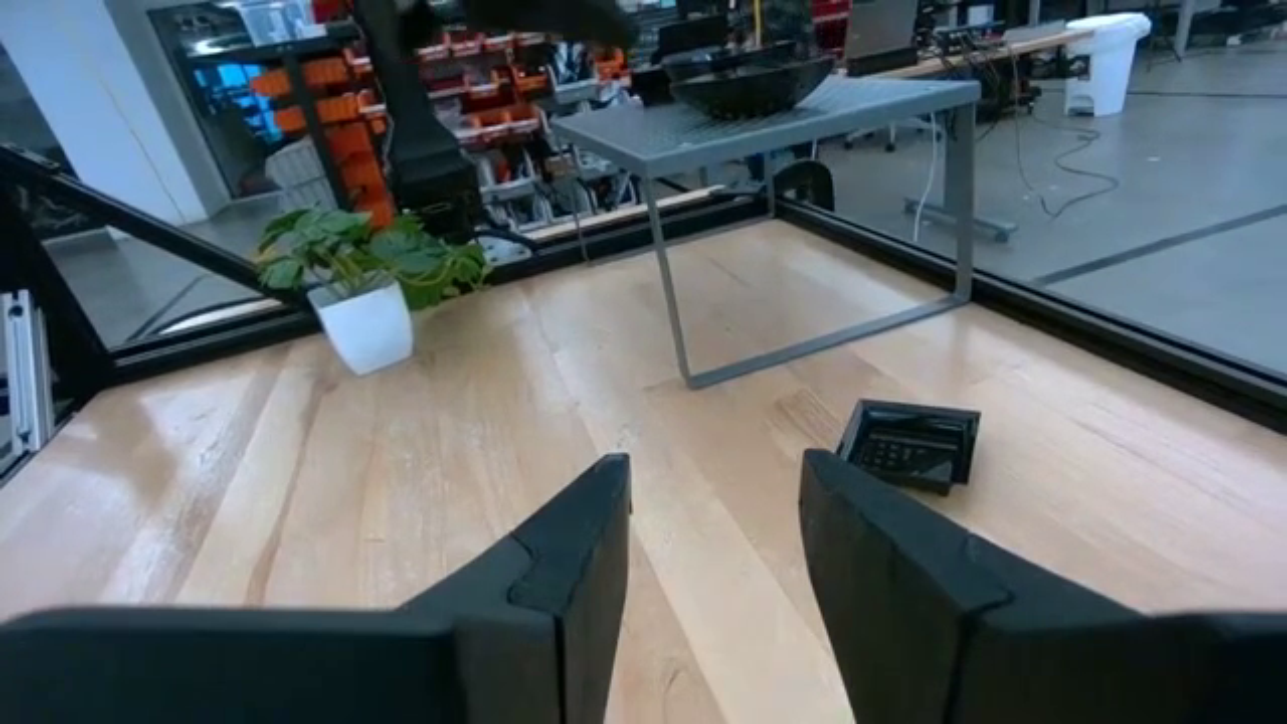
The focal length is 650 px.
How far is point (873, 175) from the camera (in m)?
3.76
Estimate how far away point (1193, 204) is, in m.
2.78
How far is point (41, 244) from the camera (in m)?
0.58
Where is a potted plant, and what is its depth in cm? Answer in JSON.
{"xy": [387, 272], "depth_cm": 53.3}
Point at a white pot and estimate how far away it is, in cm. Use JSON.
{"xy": [364, 320], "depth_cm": 53.0}
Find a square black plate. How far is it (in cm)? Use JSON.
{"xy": [909, 441], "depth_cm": 34.0}
